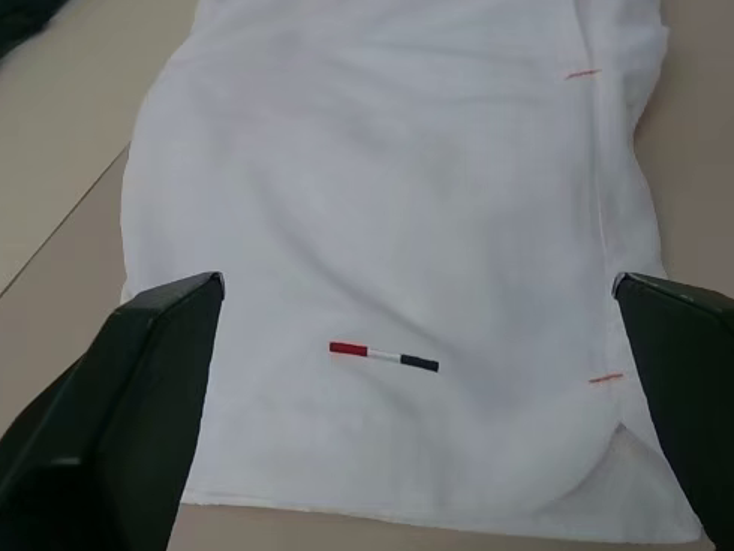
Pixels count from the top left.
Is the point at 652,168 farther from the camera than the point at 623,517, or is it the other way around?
the point at 652,168
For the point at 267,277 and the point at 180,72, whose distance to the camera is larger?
the point at 180,72
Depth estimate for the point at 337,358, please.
21.5 cm
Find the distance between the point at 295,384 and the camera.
21.5 cm
